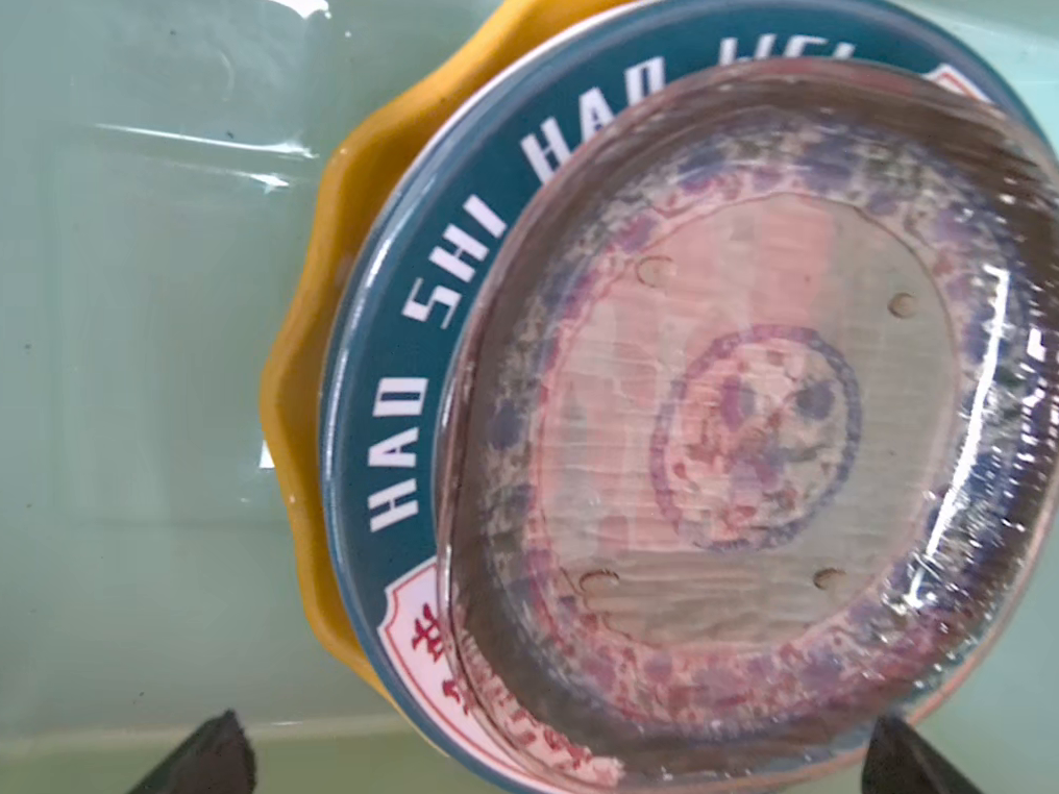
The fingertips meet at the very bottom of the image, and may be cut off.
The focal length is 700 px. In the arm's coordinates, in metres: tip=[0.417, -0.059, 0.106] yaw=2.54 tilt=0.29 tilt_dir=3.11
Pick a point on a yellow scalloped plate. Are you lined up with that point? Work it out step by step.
Yellow scalloped plate: at (306, 346)
Where the gripper would land: (480, 525)
Error right in the image ~ -0.032 m
Error up in the image ~ 0.035 m
Image right, in the arm's axes = (cos(yaw), sin(yaw)) = (cos(2.54), sin(2.54)) = (-0.824, 0.566)
Image up, in the arm's axes = (-sin(yaw), cos(yaw)) = (-0.566, -0.824)
Move = error right * image right + error up * image up = -0.032 * (-0.824, 0.566) + 0.035 * (-0.566, -0.824) = (0.007, -0.047) m
Target = tip + move = (0.417, -0.059) + (0.007, -0.047) = (0.424, -0.106) m
Distance to move = sqrt(0.007**2 + (-0.047)**2) = 0.048 m
Lined up (within 0.02 m)? 0.048 >= 0.02, so no
